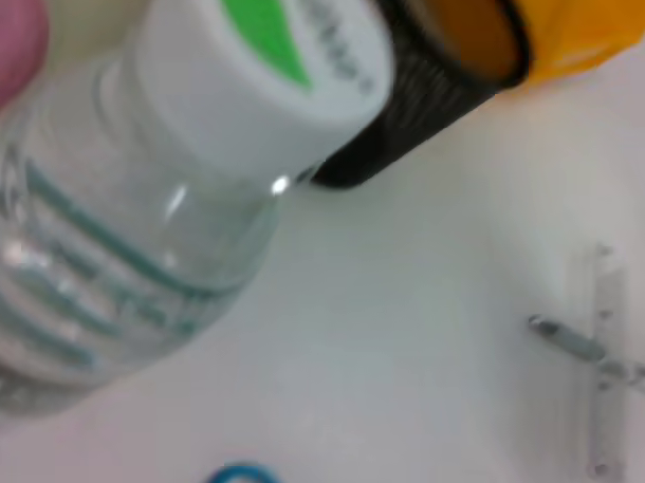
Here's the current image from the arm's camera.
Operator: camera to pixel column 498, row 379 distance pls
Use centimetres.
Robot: 34.0 cm
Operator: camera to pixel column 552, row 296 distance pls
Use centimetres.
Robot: 39.6 cm
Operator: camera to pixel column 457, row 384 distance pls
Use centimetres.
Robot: 32.2 cm
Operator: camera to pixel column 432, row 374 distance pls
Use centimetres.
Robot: 31.5 cm
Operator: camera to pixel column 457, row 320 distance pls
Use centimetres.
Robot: 33.9 cm
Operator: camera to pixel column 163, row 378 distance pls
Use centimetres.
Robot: 23.7 cm
